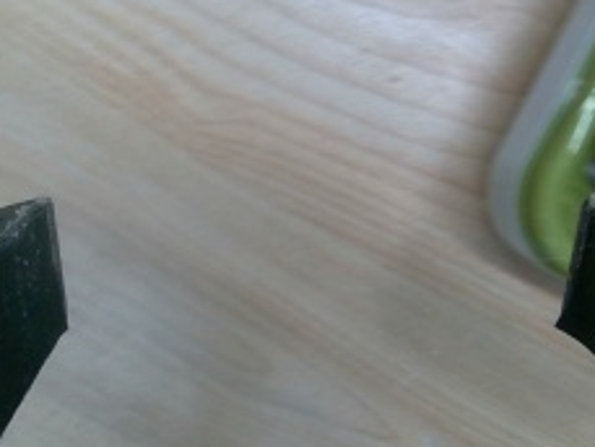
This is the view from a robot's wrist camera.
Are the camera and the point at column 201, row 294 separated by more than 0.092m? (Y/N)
Y
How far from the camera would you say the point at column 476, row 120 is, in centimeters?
I'd estimate 16.9cm.
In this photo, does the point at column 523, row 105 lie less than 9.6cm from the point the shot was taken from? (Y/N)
N
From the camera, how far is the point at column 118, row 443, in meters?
The point at column 118, row 443 sits about 0.184m away.
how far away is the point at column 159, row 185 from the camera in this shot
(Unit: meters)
It's about 0.168m away.
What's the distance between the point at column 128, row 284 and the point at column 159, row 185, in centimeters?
Approximately 3.3cm.
